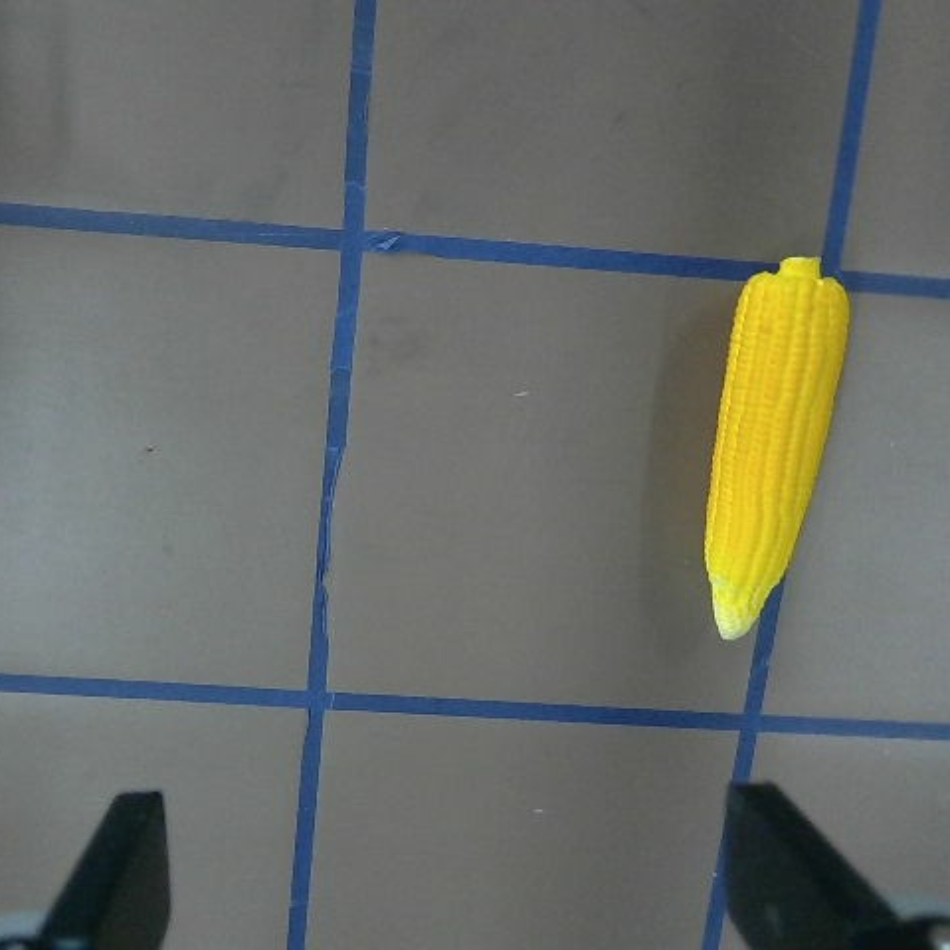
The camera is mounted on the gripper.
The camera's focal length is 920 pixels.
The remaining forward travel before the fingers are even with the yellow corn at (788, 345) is 269 millimeters.
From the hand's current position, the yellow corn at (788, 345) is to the right.
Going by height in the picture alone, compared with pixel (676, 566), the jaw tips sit lower.
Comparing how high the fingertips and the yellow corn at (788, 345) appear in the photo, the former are lower.
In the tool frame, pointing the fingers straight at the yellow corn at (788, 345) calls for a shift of 175 millimeters to the right and 91 millimeters up.
